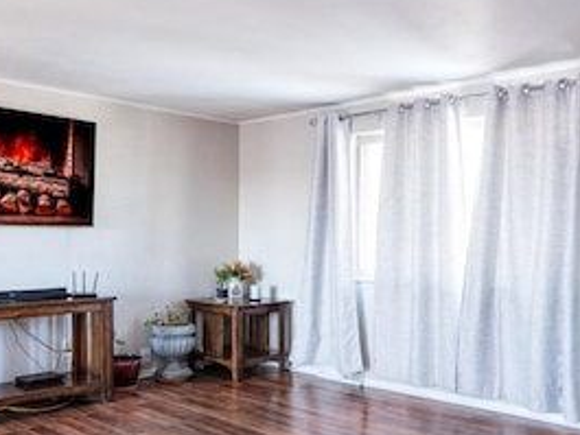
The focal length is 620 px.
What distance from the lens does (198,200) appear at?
5.64 metres

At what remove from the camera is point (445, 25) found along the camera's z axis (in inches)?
127

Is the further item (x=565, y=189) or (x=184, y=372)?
(x=184, y=372)

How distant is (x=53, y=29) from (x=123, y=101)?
1.77 m

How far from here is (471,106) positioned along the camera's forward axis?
4.41 meters

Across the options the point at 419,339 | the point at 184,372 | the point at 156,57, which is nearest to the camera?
the point at 156,57

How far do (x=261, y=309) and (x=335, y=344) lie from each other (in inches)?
27.6

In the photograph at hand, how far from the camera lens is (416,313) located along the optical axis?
4525 mm

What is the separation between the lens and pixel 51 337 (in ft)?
15.0

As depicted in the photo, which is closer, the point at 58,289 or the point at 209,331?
the point at 58,289

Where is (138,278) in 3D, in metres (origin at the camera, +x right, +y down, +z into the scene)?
(-1.28, 0.53, 5.19)

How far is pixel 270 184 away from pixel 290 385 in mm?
1868

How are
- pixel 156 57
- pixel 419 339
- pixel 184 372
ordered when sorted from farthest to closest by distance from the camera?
pixel 184 372 → pixel 419 339 → pixel 156 57

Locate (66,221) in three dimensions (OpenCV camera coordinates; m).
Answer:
(-1.68, 0.05, 4.66)

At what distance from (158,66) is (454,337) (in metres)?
2.74

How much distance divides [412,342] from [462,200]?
3.64 ft

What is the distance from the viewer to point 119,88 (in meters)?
4.65

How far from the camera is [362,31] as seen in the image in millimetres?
3322

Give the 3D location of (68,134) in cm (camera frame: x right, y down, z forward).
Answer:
(-166, -61, 467)

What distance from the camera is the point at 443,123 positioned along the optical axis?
4479 mm

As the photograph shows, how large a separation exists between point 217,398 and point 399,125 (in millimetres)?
2455

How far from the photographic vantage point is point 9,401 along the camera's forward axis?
3.84 m

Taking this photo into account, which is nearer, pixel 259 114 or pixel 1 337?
pixel 1 337
